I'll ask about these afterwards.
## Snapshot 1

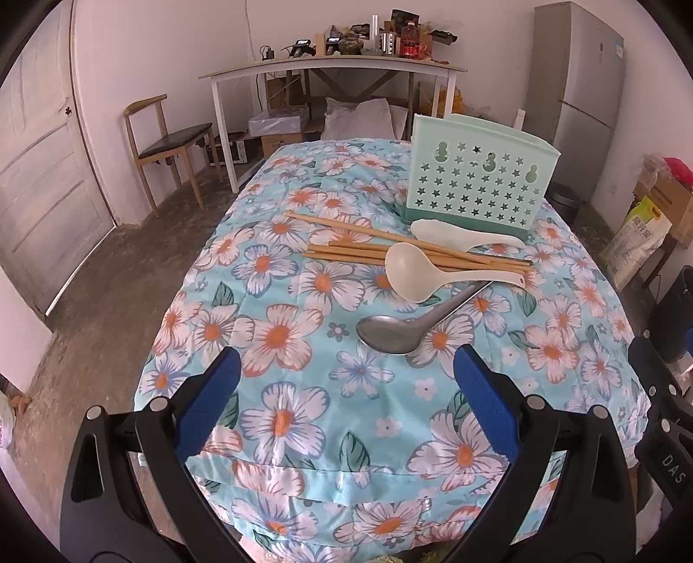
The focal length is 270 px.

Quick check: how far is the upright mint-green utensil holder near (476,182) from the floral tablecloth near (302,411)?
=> 29.4 centimeters
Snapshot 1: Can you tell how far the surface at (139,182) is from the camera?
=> 112.7 centimeters
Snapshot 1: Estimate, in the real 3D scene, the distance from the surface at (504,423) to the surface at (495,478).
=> 12.8 centimeters
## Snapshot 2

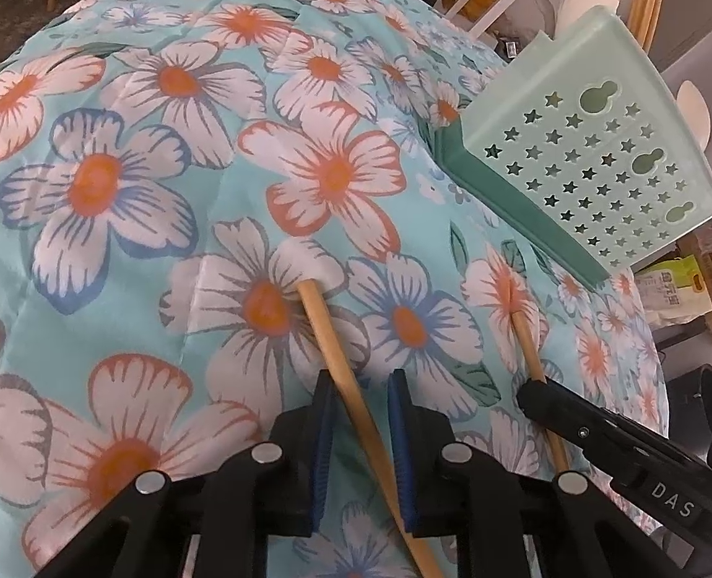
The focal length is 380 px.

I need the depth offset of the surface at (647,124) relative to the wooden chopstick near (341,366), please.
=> 4.0 centimeters
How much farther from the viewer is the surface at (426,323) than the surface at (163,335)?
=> 5.4 centimeters
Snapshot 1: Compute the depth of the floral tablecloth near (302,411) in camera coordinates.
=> 16.8 centimeters
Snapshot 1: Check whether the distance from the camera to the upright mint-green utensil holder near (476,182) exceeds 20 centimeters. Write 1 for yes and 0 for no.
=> 1
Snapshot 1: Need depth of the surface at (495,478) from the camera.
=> 12.4 centimeters
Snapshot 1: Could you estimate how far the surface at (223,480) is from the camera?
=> 13.5 centimeters
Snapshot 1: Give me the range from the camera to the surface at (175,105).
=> 120.4 centimeters
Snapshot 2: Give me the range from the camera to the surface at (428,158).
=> 18.8 centimeters
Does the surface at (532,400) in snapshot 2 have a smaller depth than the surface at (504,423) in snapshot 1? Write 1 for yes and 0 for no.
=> 0
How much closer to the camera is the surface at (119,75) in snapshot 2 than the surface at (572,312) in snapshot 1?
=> 11.9 centimeters
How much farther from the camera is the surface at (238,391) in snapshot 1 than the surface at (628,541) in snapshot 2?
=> 13.0 centimeters
